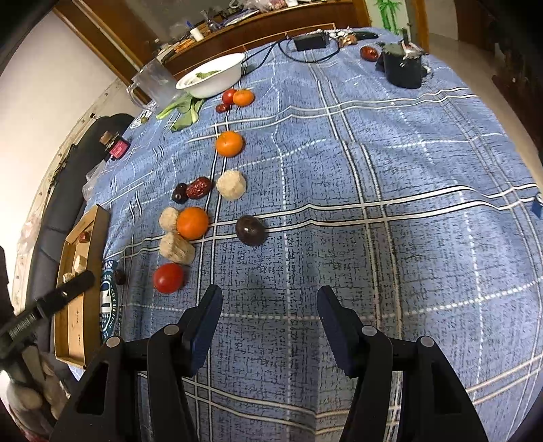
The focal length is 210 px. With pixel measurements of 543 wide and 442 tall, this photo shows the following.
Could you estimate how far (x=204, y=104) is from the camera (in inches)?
13.53

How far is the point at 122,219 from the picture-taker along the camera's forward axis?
272 mm

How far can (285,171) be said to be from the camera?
19.7 cm

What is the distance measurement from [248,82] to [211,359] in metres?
0.426

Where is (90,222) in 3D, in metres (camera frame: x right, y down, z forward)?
(-0.382, -0.027, 0.327)

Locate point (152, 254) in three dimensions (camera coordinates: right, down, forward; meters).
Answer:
(-0.144, 0.025, 0.229)

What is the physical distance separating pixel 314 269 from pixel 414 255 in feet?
0.251

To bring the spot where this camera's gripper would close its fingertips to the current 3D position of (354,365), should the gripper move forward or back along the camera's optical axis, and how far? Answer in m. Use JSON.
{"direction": "back", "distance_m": 0.069}

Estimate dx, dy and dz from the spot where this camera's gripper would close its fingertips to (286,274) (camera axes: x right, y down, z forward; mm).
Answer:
(13, -6, 29)

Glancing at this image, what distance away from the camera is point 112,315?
222mm

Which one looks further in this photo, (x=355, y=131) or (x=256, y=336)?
(x=355, y=131)

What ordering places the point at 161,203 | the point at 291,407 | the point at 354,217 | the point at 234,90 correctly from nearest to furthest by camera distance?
1. the point at 291,407
2. the point at 354,217
3. the point at 161,203
4. the point at 234,90

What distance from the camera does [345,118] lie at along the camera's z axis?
0.642ft

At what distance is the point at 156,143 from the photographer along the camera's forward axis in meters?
0.346

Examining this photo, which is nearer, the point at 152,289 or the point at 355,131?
the point at 355,131

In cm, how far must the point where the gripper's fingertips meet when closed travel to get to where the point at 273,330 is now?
3.7

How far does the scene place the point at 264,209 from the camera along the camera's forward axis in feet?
0.617

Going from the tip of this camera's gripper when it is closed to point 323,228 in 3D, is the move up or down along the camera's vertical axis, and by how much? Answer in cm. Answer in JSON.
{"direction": "up", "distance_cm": 4.1}

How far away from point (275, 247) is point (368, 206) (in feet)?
0.270

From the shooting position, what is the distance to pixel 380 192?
0.494 feet

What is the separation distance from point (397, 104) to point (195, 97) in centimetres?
37.0

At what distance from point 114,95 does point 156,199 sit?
164.5 centimetres

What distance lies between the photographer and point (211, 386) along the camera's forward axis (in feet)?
0.453

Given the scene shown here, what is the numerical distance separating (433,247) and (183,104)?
0.498 m

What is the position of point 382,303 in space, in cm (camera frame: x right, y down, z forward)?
(7.8, 4.6, 12.1)

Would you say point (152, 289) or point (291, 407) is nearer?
point (291, 407)

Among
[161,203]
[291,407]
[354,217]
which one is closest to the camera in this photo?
[291,407]
